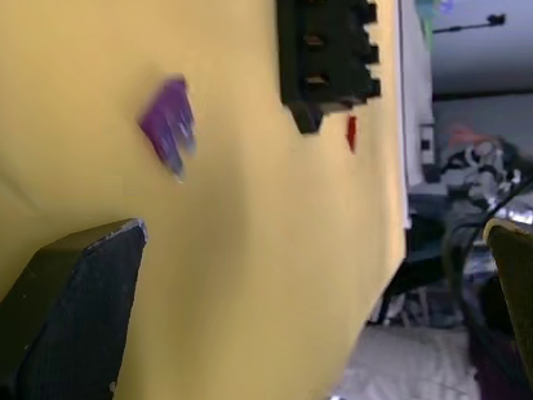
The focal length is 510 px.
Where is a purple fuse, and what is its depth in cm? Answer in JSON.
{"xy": [168, 121], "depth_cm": 11.4}
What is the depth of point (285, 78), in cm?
19.6
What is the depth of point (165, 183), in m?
0.113
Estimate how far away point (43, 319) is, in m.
0.061
